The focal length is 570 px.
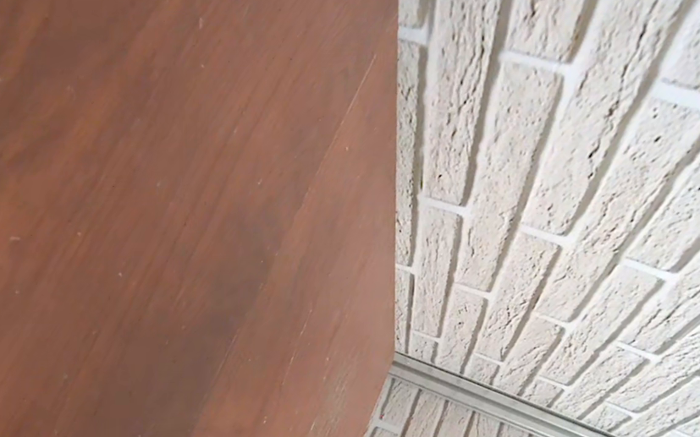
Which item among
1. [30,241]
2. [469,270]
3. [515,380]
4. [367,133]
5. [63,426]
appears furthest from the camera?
[515,380]

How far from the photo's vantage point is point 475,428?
852 millimetres

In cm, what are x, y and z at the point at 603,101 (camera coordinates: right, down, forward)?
(16.6, -6.8, 39.0)

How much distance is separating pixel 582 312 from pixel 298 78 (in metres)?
0.448

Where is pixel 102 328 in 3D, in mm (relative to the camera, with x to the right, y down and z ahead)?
(-79, 34, 181)

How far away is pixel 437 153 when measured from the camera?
493mm

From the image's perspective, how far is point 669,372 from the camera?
614 millimetres

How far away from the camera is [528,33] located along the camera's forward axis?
37.6 cm

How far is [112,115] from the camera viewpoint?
16.7cm

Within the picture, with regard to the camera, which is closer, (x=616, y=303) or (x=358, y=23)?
(x=358, y=23)

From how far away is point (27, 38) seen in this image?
0.451 ft

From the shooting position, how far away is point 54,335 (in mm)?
162

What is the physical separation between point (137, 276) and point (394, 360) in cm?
73.9

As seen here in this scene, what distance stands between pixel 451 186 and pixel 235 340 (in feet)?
0.962

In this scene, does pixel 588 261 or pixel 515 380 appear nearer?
pixel 588 261

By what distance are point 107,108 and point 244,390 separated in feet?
0.621

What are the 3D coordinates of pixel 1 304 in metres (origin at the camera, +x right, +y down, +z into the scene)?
(-0.087, 0.021, 0.143)

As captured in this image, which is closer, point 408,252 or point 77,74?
point 77,74

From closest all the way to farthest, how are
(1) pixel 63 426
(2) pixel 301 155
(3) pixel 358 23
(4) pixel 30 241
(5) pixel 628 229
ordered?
1. (4) pixel 30 241
2. (1) pixel 63 426
3. (2) pixel 301 155
4. (3) pixel 358 23
5. (5) pixel 628 229

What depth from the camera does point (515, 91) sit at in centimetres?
41.4

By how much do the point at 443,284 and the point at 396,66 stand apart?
0.314 m

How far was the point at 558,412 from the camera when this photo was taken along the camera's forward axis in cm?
83.1

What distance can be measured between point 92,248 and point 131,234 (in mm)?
17
